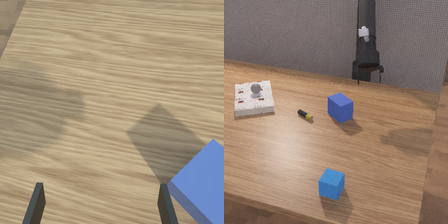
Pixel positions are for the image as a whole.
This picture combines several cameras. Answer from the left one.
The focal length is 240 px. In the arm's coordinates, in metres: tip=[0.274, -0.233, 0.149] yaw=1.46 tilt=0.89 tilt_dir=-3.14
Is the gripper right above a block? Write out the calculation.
Block: pixel (215, 187)
Spot straight below the gripper: (120, 201)
Gap right in the picture ~ 0.088 m
Gap up in the picture ~ 0.009 m
Picture right, in the arm's axes = (cos(yaw), sin(yaw)) = (cos(1.46), sin(1.46)) = (0.111, 0.994)
Picture up, in the arm's axes = (-sin(yaw), cos(yaw)) = (-0.994, 0.111)
Move = gap right * picture right + gap up * picture up = 0.088 * (0.111, 0.994) + 0.009 * (-0.994, 0.111) = (0.001, 0.088) m
Goal = tip + move = (0.274, -0.233) + (0.001, 0.088) = (0.275, -0.145) m
Distance to move = sqrt(0.001**2 + 0.088**2) = 0.088 m
Lined up (within 0.02 m)? 0.088 >= 0.02, so no
